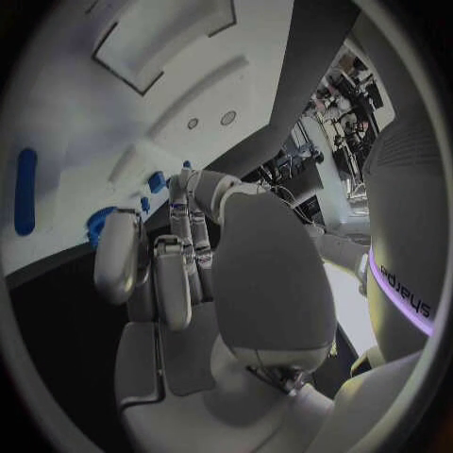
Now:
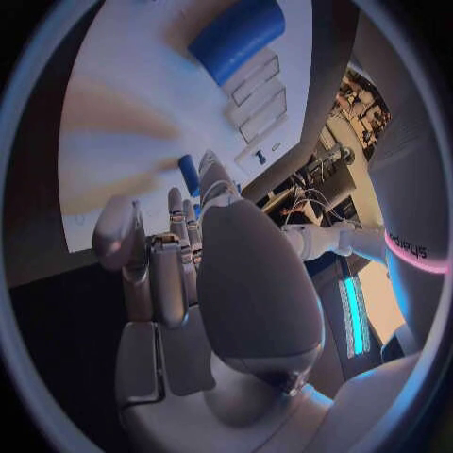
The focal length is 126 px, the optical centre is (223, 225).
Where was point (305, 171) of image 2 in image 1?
[273, 165]
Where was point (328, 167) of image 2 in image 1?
[297, 164]
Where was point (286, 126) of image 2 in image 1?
[247, 87]
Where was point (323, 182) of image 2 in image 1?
[290, 178]
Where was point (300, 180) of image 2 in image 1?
[267, 174]
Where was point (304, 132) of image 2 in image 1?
[276, 110]
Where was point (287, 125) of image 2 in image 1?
[249, 86]
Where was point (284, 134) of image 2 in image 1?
[244, 101]
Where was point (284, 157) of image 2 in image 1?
[246, 142]
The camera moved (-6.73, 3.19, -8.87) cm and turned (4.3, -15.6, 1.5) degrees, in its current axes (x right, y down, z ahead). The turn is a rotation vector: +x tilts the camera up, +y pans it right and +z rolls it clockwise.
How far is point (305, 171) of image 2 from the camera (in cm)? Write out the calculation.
In image 1: (273, 165)
Lens distortion: too large to triangulate
Estimated depth ≈ 65.9 cm
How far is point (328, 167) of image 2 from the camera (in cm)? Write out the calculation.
In image 1: (297, 164)
Lens distortion: too large to triangulate
Estimated depth ≈ 113.2 cm
